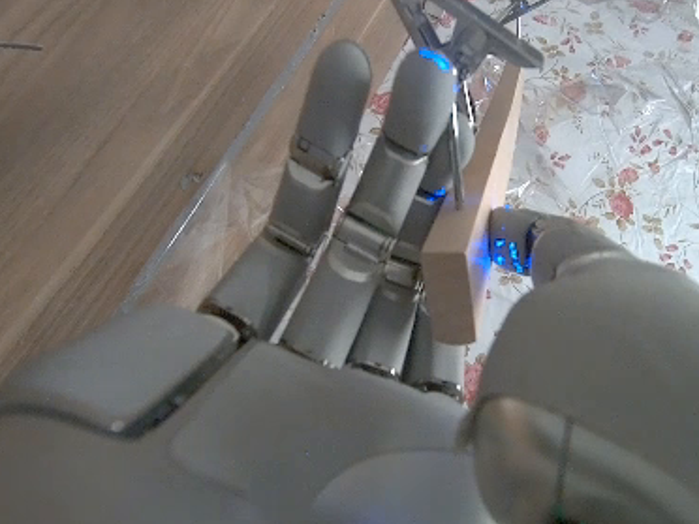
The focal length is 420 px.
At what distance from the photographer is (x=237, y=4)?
14.59 inches

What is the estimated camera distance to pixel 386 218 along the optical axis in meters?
0.112

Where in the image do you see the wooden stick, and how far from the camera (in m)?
[472,218], 0.116 m

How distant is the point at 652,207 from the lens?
2.396ft

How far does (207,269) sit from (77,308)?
0.161 metres

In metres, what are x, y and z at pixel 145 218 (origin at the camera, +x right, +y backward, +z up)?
(-0.163, -0.371, 0.032)

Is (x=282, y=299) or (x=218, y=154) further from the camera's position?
(x=218, y=154)

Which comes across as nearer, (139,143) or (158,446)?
(158,446)

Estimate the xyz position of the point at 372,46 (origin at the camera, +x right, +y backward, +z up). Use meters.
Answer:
(0.044, -0.708, 0.333)

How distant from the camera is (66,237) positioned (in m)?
0.310

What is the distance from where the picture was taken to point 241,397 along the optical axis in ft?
0.230

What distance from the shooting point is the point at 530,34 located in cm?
87.9

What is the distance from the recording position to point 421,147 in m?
0.106

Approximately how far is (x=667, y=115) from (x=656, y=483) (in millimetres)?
1032

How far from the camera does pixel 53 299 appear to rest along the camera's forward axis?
0.319m

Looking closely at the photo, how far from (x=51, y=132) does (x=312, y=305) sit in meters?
0.240

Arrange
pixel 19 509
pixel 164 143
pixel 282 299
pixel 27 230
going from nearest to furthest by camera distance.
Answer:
pixel 19 509 < pixel 282 299 < pixel 27 230 < pixel 164 143
